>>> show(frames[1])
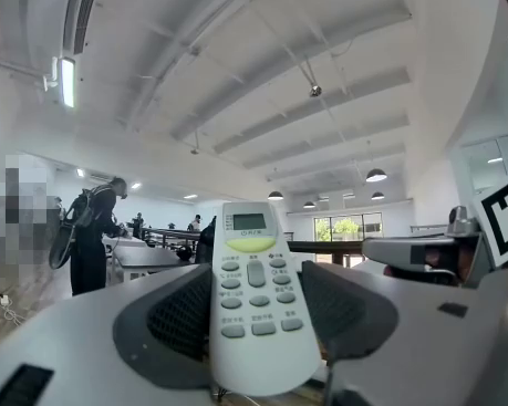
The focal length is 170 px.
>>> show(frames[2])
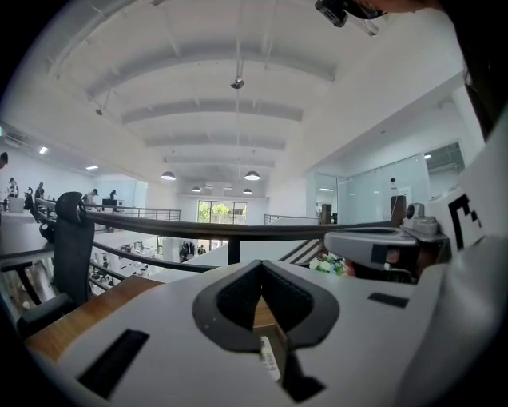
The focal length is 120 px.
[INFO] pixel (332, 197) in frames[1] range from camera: 704 cm.
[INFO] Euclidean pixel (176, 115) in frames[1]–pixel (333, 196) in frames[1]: 672 cm.
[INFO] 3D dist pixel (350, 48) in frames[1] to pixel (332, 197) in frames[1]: 601 cm.
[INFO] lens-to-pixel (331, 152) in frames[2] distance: 189 cm.
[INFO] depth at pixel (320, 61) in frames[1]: 201 cm.
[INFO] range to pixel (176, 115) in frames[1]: 346 cm.
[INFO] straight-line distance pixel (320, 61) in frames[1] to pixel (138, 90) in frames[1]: 338 cm.
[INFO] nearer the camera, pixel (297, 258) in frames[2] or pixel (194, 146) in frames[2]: Pixel (297, 258) in frames[2].
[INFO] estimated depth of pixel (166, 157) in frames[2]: 494 cm.
